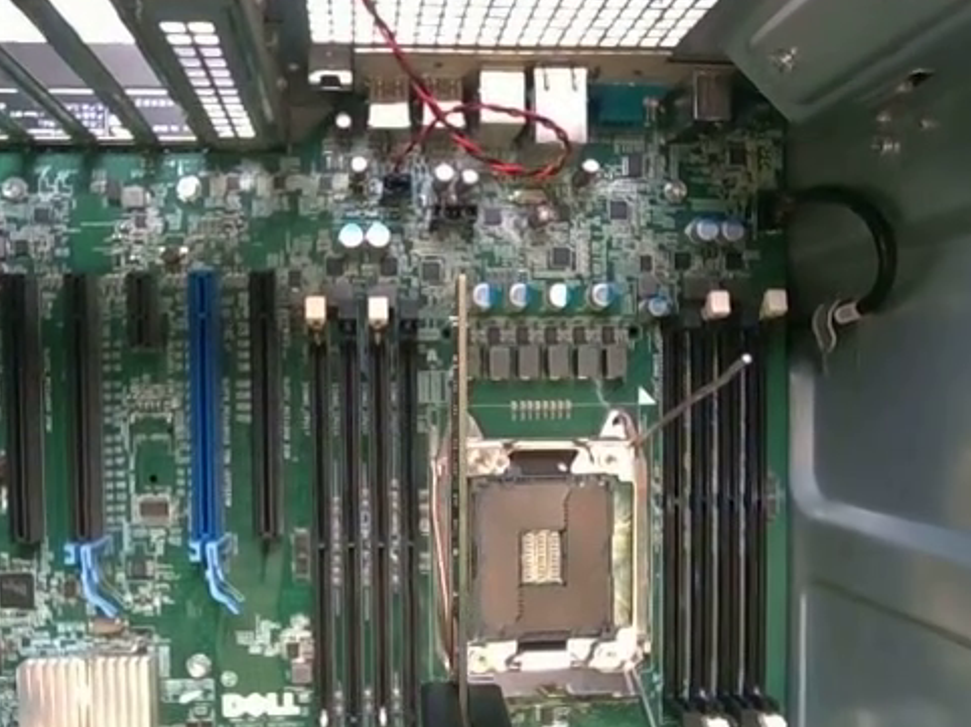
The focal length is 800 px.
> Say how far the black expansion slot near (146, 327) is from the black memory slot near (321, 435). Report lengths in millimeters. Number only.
69
